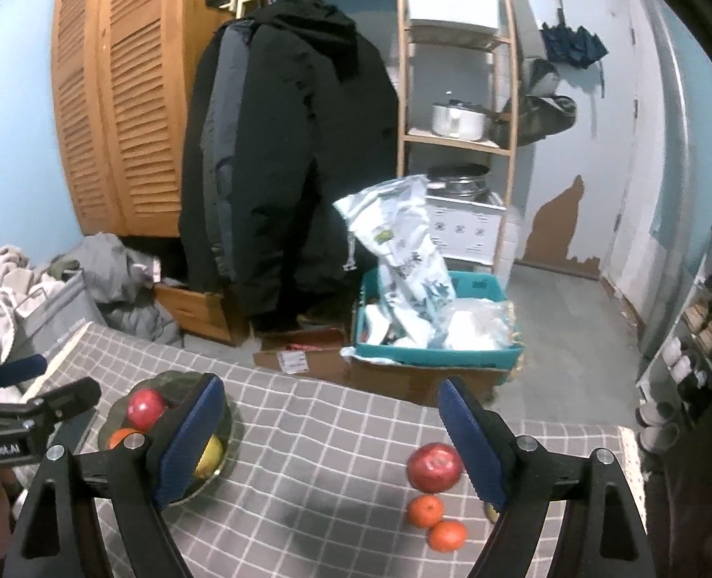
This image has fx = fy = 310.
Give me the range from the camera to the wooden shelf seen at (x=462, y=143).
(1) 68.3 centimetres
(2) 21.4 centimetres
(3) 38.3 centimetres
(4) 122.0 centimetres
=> 1
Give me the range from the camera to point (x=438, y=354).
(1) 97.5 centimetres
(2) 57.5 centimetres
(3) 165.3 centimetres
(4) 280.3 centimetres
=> 2
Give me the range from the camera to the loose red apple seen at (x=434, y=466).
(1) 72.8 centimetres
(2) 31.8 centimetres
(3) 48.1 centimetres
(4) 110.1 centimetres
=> 2
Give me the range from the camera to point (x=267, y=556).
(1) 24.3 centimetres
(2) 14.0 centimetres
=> 1
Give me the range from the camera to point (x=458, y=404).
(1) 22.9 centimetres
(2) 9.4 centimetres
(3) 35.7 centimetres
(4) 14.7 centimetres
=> 2
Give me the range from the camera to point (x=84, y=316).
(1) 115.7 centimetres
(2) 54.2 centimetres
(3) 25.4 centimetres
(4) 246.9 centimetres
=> 2
